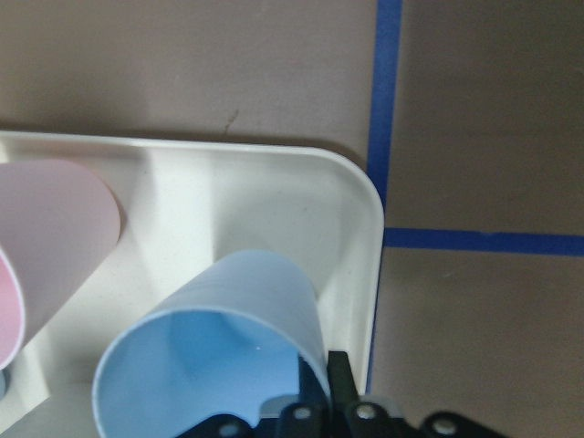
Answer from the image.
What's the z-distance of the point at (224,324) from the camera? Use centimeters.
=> 20.8
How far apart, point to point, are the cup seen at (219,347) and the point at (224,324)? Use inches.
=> 0.5
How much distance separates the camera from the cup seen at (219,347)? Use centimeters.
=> 19.9
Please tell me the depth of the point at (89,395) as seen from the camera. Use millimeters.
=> 242
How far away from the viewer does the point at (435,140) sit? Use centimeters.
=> 18.9
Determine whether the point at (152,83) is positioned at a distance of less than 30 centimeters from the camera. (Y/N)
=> Y.
